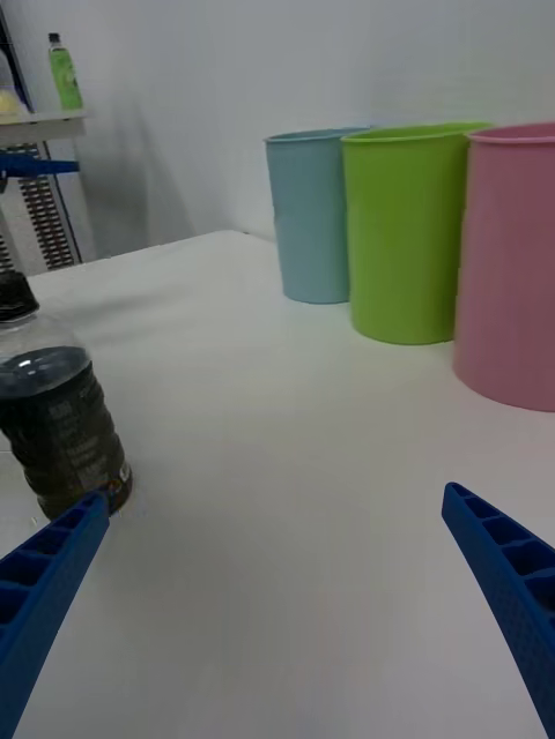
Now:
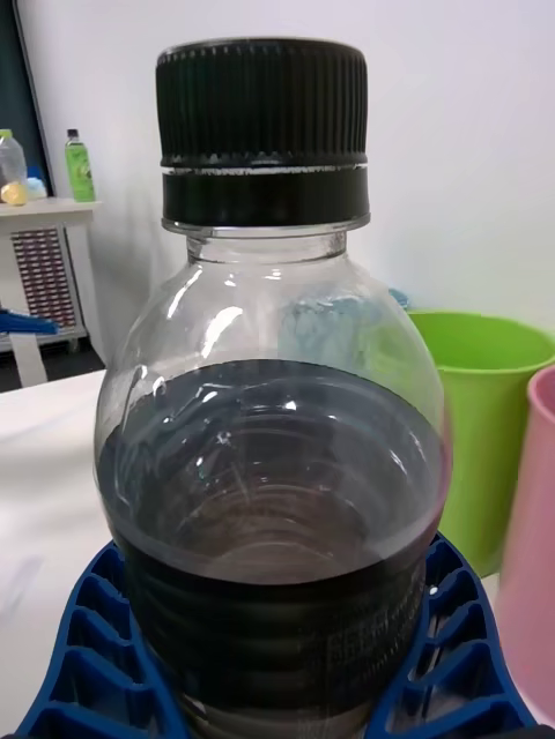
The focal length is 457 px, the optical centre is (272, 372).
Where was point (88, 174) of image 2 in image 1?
[74, 83]
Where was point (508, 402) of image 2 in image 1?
[457, 163]
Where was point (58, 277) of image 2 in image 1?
[50, 215]
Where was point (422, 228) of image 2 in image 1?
[394, 62]
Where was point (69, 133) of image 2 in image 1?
[51, 38]
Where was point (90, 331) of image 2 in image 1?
hidden
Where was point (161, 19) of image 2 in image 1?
out of view
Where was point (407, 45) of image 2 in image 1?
out of view
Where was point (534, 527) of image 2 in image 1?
[475, 241]
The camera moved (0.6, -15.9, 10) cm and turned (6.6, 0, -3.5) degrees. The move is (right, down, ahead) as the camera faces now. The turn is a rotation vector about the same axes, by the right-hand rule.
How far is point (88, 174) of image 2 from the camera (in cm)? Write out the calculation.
In image 1: (74, 83)
Lens distortion: too large to triangulate
Depth by eye ≈ 137.1 cm
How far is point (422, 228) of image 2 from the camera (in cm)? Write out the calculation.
In image 1: (394, 62)
Lens distortion: too large to triangulate
Depth by eye ≈ 53.7 cm
